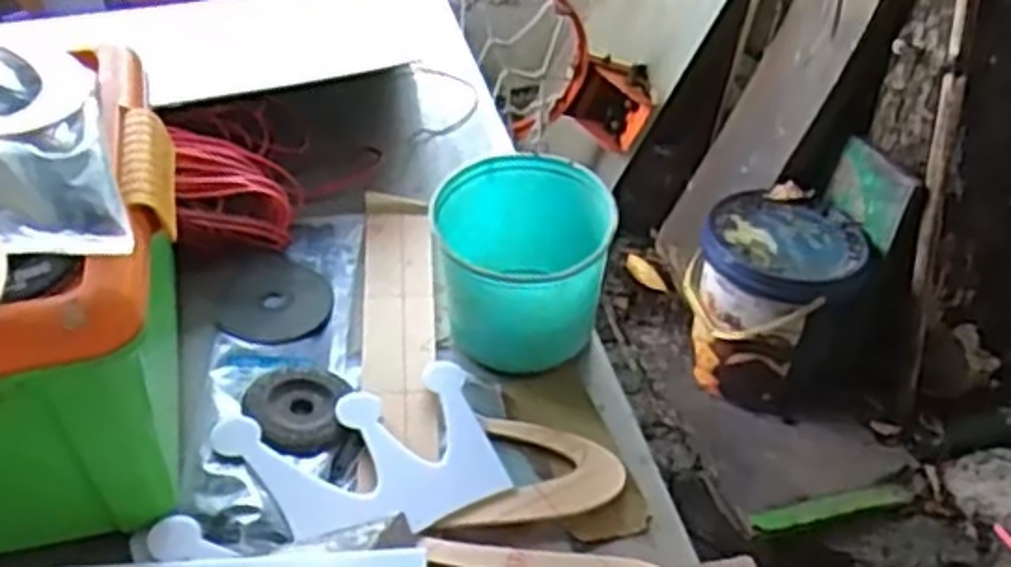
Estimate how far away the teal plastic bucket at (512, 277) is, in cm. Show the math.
Edges: (519, 152), (519, 374)
True size ≈ 15.7 cm
Size in pixels = 374 - 152 = 222 px
Focal length ≈ 1070 px
Distance from the camera = focal length × true size / size in pixels = 1070 × 15.7 / 222 = 75.7 cm
